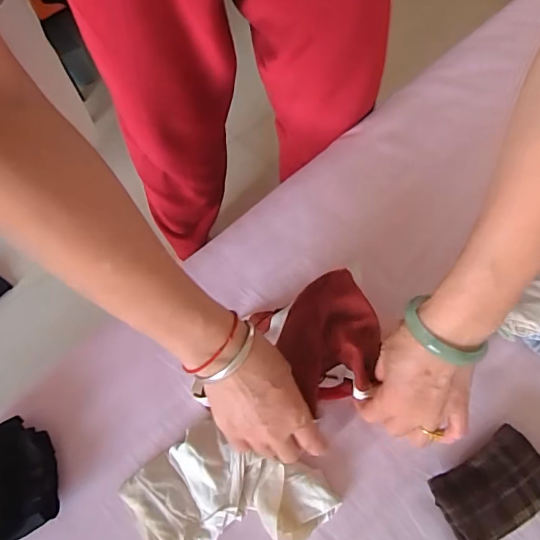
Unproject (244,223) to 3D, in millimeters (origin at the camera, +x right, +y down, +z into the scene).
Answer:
(-31, -58, 546)

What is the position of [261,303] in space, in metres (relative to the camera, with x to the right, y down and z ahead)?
(-0.009, 0.037, 0.498)

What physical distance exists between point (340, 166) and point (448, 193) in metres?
0.138

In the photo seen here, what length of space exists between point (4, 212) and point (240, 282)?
0.981 ft

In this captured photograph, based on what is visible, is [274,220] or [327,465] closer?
[327,465]

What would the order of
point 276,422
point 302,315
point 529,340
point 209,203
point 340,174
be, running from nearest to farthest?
point 276,422, point 302,315, point 529,340, point 340,174, point 209,203

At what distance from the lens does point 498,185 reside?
0.274 meters

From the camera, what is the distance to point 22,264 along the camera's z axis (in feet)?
3.341

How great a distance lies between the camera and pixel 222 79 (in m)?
0.630

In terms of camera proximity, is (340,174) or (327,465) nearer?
(327,465)

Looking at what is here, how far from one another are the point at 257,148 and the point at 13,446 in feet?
2.826

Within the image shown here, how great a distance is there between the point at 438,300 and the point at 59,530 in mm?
384

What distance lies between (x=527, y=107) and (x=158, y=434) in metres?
0.416

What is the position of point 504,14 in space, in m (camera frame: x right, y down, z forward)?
(0.354, -0.385, 0.653)

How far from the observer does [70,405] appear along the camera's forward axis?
0.457m

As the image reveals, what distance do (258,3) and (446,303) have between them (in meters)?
0.413

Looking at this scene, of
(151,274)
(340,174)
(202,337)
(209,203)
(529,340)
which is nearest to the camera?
(151,274)

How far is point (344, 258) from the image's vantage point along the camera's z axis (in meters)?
0.517

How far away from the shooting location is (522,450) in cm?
40.1

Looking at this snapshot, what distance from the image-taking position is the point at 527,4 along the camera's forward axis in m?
0.641

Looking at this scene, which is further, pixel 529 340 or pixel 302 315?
pixel 529 340

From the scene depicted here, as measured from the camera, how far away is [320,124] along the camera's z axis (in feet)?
2.026

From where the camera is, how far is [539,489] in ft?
1.269
